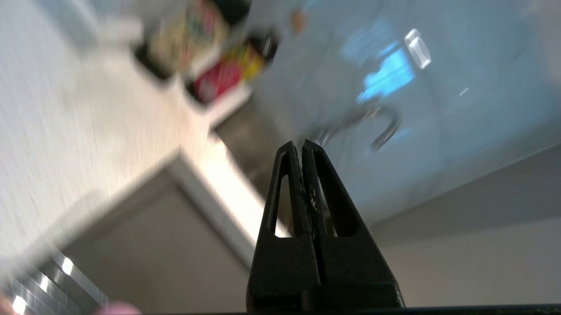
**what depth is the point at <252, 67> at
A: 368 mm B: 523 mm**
B: 523 mm

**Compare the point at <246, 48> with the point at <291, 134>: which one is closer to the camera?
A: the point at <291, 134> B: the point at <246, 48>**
B: the point at <246, 48>

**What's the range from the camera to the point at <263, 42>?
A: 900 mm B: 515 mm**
B: 515 mm

